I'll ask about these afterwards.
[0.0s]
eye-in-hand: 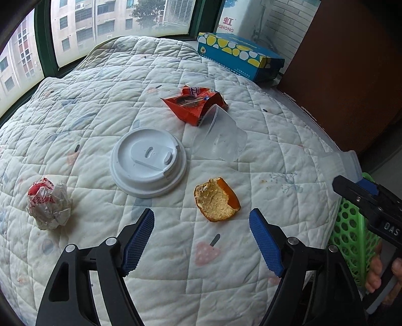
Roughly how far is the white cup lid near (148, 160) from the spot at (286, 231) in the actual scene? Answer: It comes to 18.4 cm.
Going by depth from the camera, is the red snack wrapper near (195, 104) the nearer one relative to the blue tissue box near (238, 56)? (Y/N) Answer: Y.
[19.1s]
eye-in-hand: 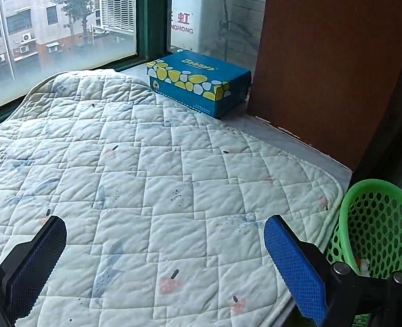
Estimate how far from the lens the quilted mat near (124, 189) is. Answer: 37.9 cm.
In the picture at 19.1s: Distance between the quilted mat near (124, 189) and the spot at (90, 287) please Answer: I'd say 16.9 cm.
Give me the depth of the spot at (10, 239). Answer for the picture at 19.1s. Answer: Maybe 27.6 cm.
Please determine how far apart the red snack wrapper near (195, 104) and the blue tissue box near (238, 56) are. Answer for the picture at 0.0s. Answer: Estimated: 23.4 cm.
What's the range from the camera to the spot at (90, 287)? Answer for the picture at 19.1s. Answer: Its depth is about 25.7 cm.
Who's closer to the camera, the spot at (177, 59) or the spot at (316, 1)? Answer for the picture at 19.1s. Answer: That's the spot at (316, 1).
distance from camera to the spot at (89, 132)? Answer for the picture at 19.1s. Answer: 47.8 cm or so.
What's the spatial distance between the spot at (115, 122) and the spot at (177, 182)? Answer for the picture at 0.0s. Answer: Approximately 13.8 cm.
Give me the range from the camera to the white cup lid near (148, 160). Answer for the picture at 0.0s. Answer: Somewhere near 15.8 cm.
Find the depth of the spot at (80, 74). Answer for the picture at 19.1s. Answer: 59.3 cm or so.
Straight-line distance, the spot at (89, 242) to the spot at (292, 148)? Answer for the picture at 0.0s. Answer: About 32.2 cm.
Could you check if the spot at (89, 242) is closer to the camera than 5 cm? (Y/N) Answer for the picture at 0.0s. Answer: N.
